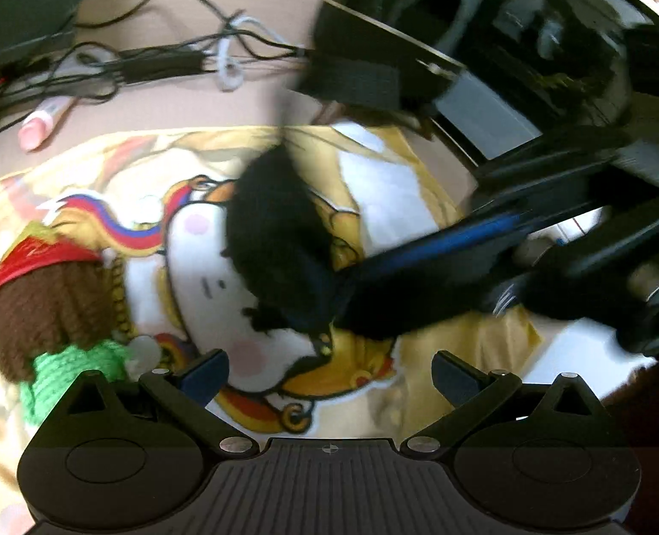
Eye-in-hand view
deeper object, the spot at pixel <377, 245> vs the spot at pixel <190, 498> = the spot at pixel <377, 245>
less depth (the spot at pixel <182, 227> vs the spot at pixel <518, 90>) = the spot at pixel <182, 227>
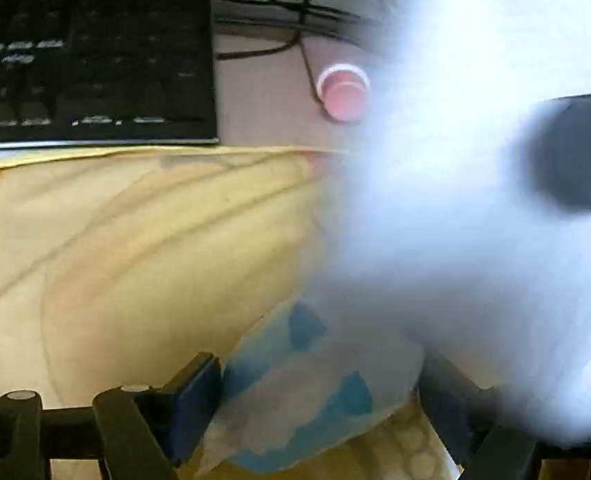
deeper object, the spot at pixel <509, 116> vs the spot at pixel <328, 111> = the spot at pixel <328, 111>
less depth (the spot at pixel <77, 330> vs the spot at pixel <128, 91>) = the spot at pixel <77, 330>
